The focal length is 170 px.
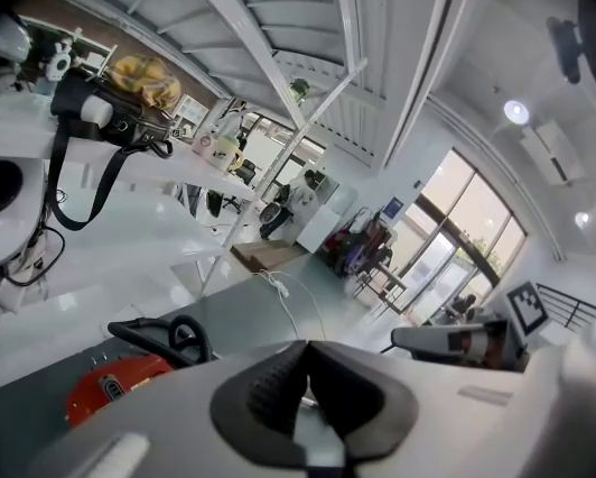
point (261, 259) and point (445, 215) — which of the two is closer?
point (261, 259)

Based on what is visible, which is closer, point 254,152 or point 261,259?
point 261,259

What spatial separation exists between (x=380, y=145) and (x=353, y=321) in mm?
3032

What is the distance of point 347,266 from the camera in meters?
3.624

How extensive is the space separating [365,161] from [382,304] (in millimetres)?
3537

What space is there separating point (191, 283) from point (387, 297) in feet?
13.468

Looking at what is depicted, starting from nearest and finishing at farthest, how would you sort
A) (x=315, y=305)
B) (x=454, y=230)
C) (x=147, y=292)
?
(x=147, y=292) < (x=315, y=305) < (x=454, y=230)

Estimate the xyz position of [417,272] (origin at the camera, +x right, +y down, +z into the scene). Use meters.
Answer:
(3.137, 0.817, 3.795)

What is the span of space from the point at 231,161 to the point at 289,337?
1231 mm

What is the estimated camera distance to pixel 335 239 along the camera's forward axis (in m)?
3.856

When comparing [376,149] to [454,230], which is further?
[454,230]

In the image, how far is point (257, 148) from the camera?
16.028 ft

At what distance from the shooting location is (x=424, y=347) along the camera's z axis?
0.447ft

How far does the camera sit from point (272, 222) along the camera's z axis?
3495 millimetres

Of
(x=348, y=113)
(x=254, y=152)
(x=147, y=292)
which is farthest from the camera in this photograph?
(x=254, y=152)

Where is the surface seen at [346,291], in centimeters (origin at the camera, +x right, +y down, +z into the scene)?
(94.6, 100.4, 307.7)

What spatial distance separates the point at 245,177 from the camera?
402.8 cm

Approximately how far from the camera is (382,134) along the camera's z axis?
2.337 meters

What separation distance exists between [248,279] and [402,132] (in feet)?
10.462

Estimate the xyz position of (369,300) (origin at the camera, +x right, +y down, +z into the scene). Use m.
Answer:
(1.603, 1.357, 3.440)

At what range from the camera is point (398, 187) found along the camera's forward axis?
12.152 ft

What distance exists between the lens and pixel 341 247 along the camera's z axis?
12.200 feet

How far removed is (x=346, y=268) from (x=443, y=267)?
2723 mm
